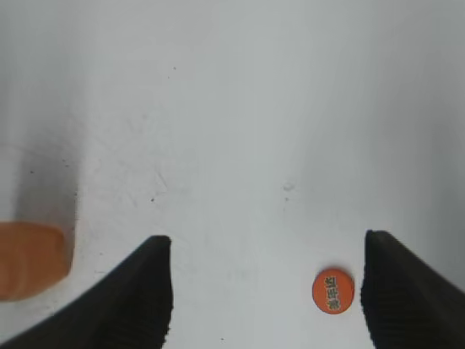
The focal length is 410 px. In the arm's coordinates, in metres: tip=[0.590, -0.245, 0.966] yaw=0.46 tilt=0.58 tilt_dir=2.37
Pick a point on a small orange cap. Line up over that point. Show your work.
Small orange cap: pixel (332, 291)
Where the gripper would land: (317, 242)
Gap right in the image: about 0.011 m
Gap up in the image: about -0.032 m
Image right, in the arm's axes = (cos(yaw), sin(yaw)) = (cos(0.46), sin(0.46)) = (0.896, 0.444)
Image up, in the arm's axes = (-sin(yaw), cos(yaw)) = (-0.444, 0.896)
Move = gap right * image right + gap up * image up = 0.011 * (0.896, 0.444) + (-0.032) * (-0.444, 0.896) = (0.024, -0.024) m
New position = tip + move = (0.590, -0.245) + (0.024, -0.024) = (0.614, -0.269) m
Distance to move = sqrt(0.024^2 + (-0.024)^2) = 0.034 m
Lined up already (within 0.02 m)? 0.034 >= 0.02, so no
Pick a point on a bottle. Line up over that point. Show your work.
Bottle: pixel (35, 264)
Where the gripper would land: (317, 242)
Gap right in the image: about -0.203 m
Gap up in the image: about -0.013 m
Image right, in the arm's axes = (cos(yaw), sin(yaw)) = (cos(0.46), sin(0.46)) = (0.896, 0.444)
Image up, in the arm's axes = (-sin(yaw), cos(yaw)) = (-0.444, 0.896)
Move = gap right * image right + gap up * image up = -0.203 * (0.896, 0.444) + (-0.013) * (-0.444, 0.896) = (-0.176, -0.102) m
New position = tip + move = (0.590, -0.245) + (-0.176, -0.102) = (0.414, -0.347) m
Distance to move = sqrt((-0.176)^2 + (-0.102)^2) = 0.203 m
Lined up already (within 0.02 m)? 0.203 >= 0.02, so no
